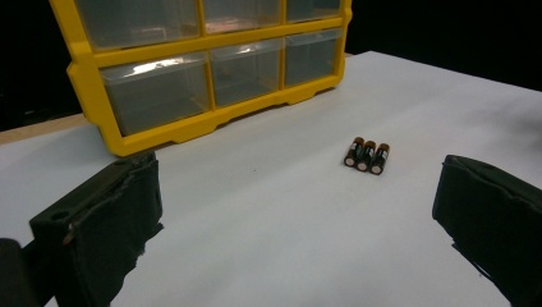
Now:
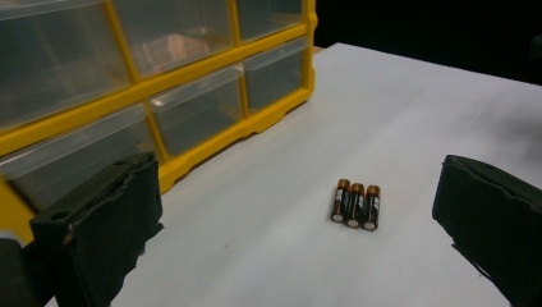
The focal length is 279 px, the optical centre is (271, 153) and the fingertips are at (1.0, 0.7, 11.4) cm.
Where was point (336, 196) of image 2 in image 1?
[351, 147]
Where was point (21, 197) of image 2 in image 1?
[109, 102]
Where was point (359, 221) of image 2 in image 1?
[368, 166]
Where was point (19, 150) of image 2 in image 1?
[117, 65]
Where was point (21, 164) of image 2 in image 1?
[116, 76]
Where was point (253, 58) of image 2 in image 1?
[295, 36]
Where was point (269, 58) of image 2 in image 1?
[307, 38]
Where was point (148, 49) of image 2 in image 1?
[213, 21]
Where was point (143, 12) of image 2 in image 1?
out of view
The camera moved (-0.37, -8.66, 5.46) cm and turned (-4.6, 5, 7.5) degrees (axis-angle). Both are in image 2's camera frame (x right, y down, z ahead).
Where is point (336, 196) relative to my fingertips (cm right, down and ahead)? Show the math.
In image 1: (351, 147)
Lens distortion: small
Corrected for the turn = (351, 147) rotated by (4.6, -5, -7.5) degrees = (323, 116)
Disparity in y = 116 - 196 = -80 px
Pixels from centre = 116 - 153 = -37 px
Depth = (focal length * move down - pixels from centre * move ahead) / disparity = (279 * (-8.66) - (-37) * 5.46) / (-80) = (-2416.14 - (-202.02)) / (-80) = -2214.12 / (-80) = 27.7 cm
Right of the camera = (x - centre x) * depth / focal length = (336 - 271) * 27.7 / 279 = 6.5 cm
Down from the camera = (y - centre y) * depth / focal length = (196 - 153) * 27.7 / 279 = 4.3 cm
Offset = (right, down, depth) - fingertips = (6.5, 4.3, 27.7) - (1.0, 0.7, 11.4) = (5.5, 3.6, 16.3) cm
Between the fingers? no
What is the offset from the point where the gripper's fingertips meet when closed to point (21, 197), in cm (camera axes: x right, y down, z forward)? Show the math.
In image 1: (109, 102)
Lens distortion: small
Corrected for the turn = (109, 102) rotated by (4.6, -5, -7.5) degrees = (64, 100)
Disparity in y = 100 - 197 = -97 px
Pixels from centre = 100 - 153 = -53 px
Depth = (focal length * move down - pixels from centre * move ahead) / disparity = (279 * (-8.66) - (-53) * 5.46) / (-97) = (-2416.14 - (-289.38)) / (-97) = -2126.76 / (-97) = 21.9 cm
Right of the camera ≈ -19.9 cm
Down from the camera ≈ 3.5 cm
Offset = (right, down, depth) - fingertips = (-19.9, 3.5, 21.9) - (1.0, 0.7, 11.4) = (-20.9, 2.8, 10.5) cm
Between the fingers? no
